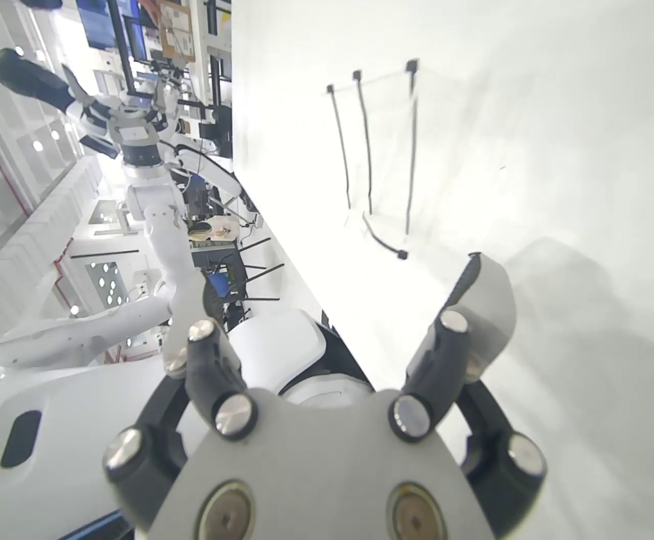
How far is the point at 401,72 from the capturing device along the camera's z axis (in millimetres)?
161

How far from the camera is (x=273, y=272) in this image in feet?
9.208

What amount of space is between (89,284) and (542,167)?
249.71 inches

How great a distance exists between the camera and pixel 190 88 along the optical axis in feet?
4.608

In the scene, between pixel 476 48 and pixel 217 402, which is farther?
pixel 476 48

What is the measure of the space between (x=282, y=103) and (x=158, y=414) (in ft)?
1.245

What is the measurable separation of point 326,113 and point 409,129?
11.9 centimetres

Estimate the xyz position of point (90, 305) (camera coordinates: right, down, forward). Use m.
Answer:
(-4.611, 0.852, 4.294)

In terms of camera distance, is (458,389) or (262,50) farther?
(262,50)

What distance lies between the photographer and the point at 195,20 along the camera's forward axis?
3.813 ft

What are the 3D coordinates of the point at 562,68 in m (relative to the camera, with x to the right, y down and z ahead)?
(0.096, -0.080, 0.095)

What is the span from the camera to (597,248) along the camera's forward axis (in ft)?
0.308

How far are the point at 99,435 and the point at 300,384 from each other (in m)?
0.315

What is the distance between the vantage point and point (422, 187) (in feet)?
0.518

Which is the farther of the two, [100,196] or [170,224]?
[100,196]

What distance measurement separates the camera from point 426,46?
143mm

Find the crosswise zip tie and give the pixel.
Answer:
(382, 241)

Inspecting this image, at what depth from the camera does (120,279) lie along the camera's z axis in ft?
14.914
